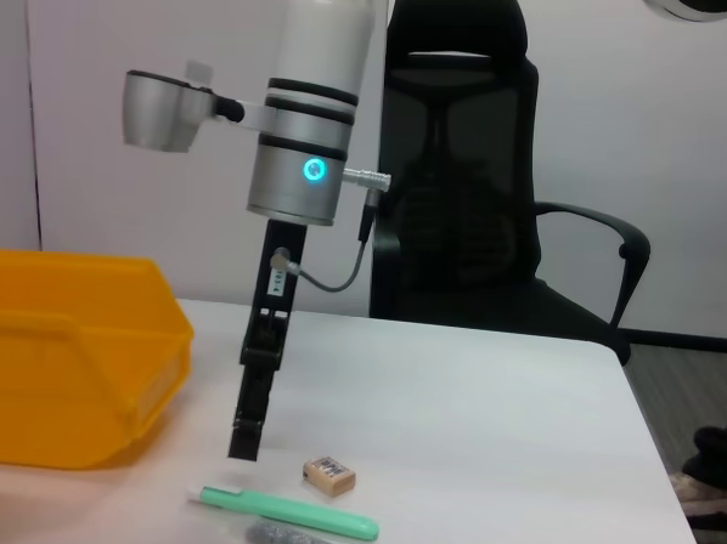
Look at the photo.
Query: Along the optical axis, what's the offset from the point at (139, 502) to the point at (599, 84)?
a. 12.61 m
b. 2.00 m
c. 3.69 m
d. 6.82 m
Result: b.
Query: What's the spatial distance between the point at (599, 84) and the point at (277, 112)?
a. 1.02 m
b. 1.53 m
c. 2.27 m
d. 0.69 m
Result: c.
Query: What's the depth to the point at (706, 329)?
a. 0.32 m
b. 2.73 m
c. 0.65 m
d. 1.33 m
Result: b.
Query: Give an estimate of the distance between the point at (468, 119) and the point at (404, 418).
a. 1.95 m
b. 1.36 m
c. 2.81 m
d. 0.94 m
Result: b.
Query: Depth of the point at (463, 32) from the viewer?
a. 0.97 m
b. 1.81 m
Result: b.
Query: What is the depth value of the point at (404, 418)?
a. 1.20 m
b. 0.61 m
c. 2.36 m
Result: b.
Query: How far back from the lens is the point at (468, 119)?
a. 1.10 m
b. 5.24 m
c. 1.85 m
d. 3.12 m
Result: c.
